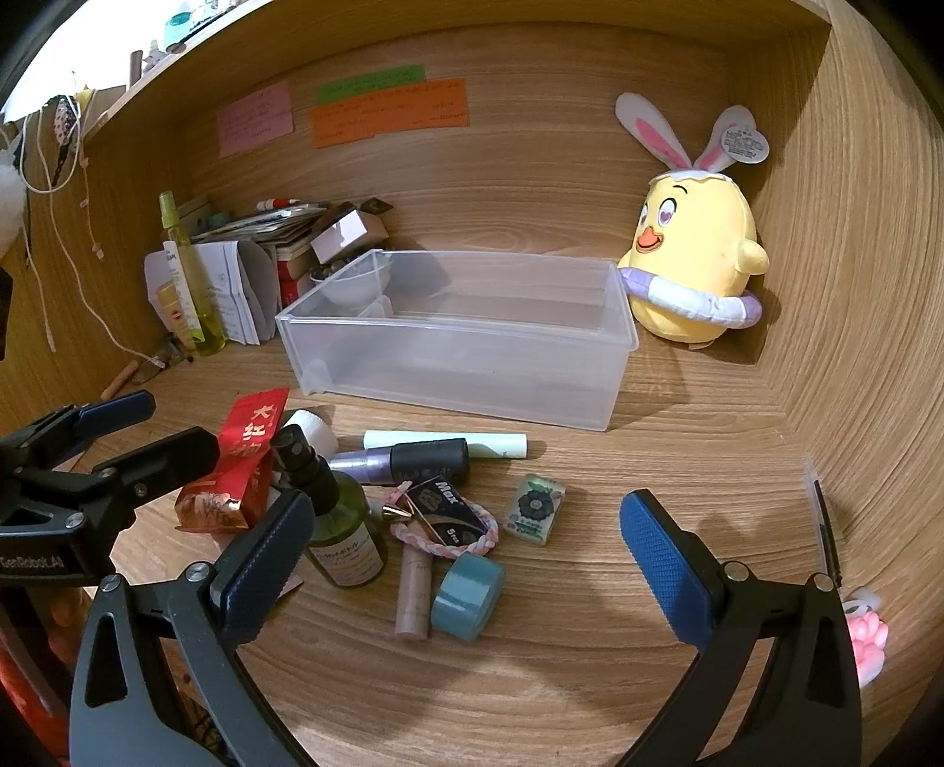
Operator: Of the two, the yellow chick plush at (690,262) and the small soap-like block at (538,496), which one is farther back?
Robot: the yellow chick plush
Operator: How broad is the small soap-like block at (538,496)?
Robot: 2.4 cm
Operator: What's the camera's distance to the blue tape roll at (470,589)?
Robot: 13.4 cm
